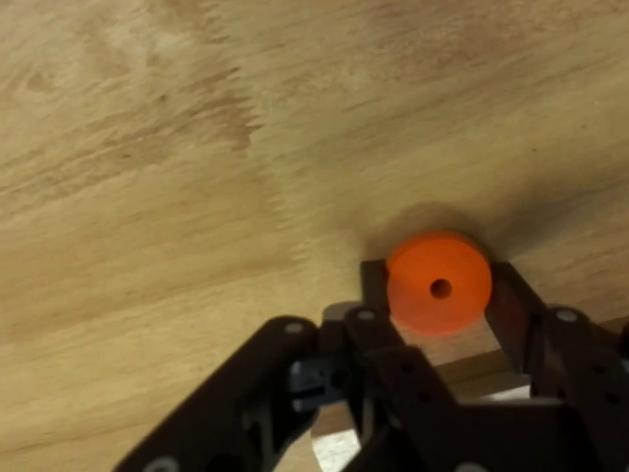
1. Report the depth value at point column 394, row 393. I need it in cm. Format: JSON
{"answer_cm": 8.8}
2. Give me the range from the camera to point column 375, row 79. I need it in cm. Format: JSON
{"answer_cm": 15.4}
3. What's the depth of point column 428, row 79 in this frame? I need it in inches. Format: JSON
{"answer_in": 6.0}
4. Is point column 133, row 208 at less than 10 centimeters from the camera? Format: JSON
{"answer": false}
